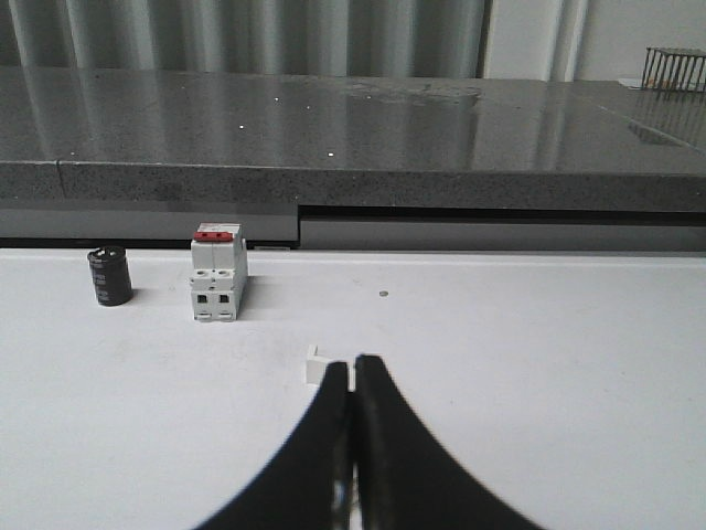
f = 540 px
1. how much further back is the spot at (162, 20) compared to the spot at (458, 180)
Answer in inches. Digits only.
17.9
2. closer one? the spot at (655, 340) / the spot at (673, 239)
spot at (655, 340)
3. Camera-to-spot at (309, 171) range in inches? Digits only.
21.2
4. In this picture, how far from the camera is the spot at (538, 56) in inches? Digits only.
42.5
5. Tell me if the spot at (35, 236) is nearer to the camera than 10 in. (Y/N)
N
